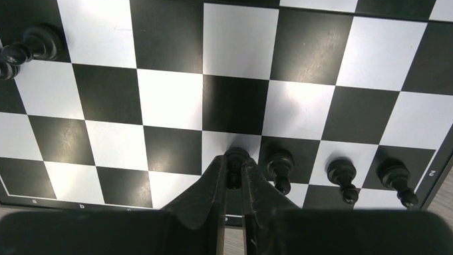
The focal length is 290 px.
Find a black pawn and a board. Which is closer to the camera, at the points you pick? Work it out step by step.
Black pawn: pixel (340, 171), depth ≈ 15.6 cm
Board: pixel (329, 61), depth ≈ 13.1 cm
Compare the depths: 13.1 < 15.6
Answer: board
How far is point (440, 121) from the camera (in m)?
0.145
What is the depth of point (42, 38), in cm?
12.5
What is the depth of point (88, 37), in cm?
12.9
